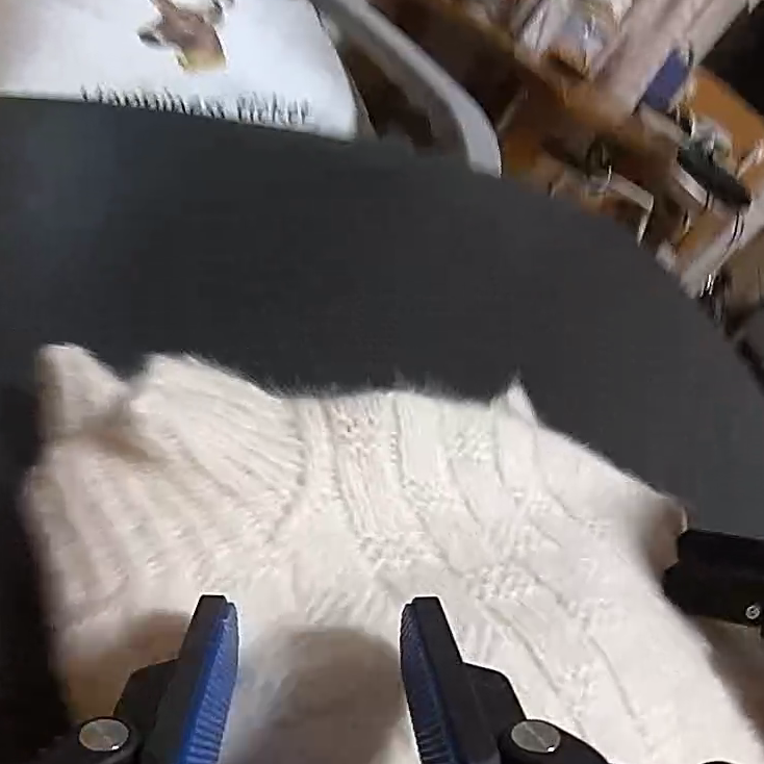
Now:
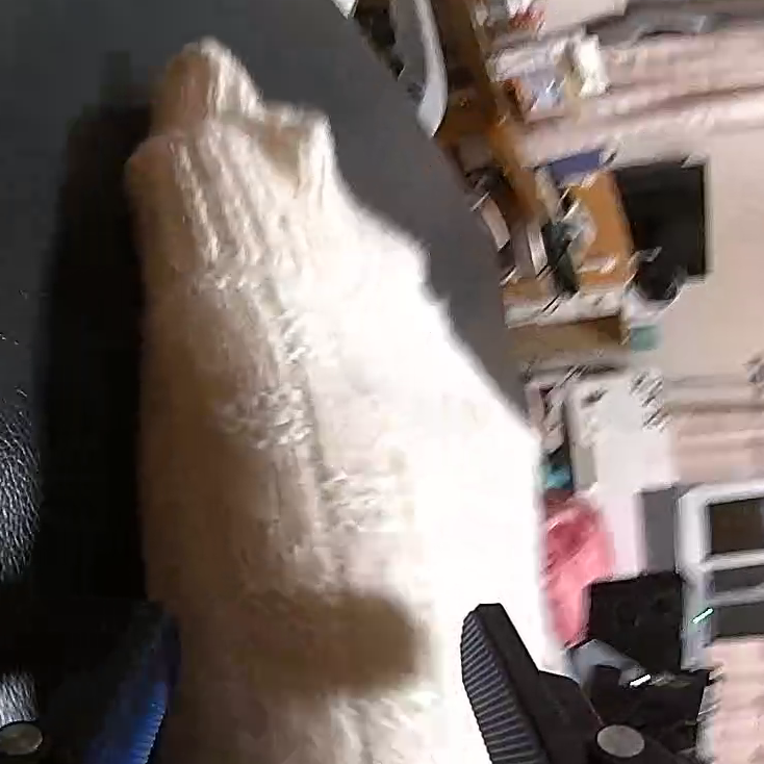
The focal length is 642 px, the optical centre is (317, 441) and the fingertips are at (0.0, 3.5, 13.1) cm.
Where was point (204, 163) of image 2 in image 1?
[55, 500]
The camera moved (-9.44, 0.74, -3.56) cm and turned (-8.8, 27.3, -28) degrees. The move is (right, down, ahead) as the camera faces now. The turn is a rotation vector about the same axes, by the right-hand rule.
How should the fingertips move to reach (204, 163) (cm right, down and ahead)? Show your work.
In image 1: (55, 500)
Lens distortion: noticeable, but triangulation still works here
With the camera's turn undone = (55, 500) rotated by (8.8, -27.3, 28) degrees = (-395, 122)
Shift in x = -395 - 204 = -599 px
Pixels from centre = -395 - 317 = -712 px
Depth = (focal length * move right - pixels from centre * move ahead) / shift = (642 * (-9.44) - (-712) * (-3.56)) / (-599) = (-6060.48 - 2534.72) / (-599) = -8595.2 / (-599) = 14.3 cm
Right of the camera ~ -2.7 cm
Down from the camera ~ -6.7 cm
Offset = (right, down, depth) - fingertips = (-2.7, -6.7, 14.3) - (0.0, 3.5, 13.1) = (-2.7, -10.2, 1.2) cm
Between the fingers? no
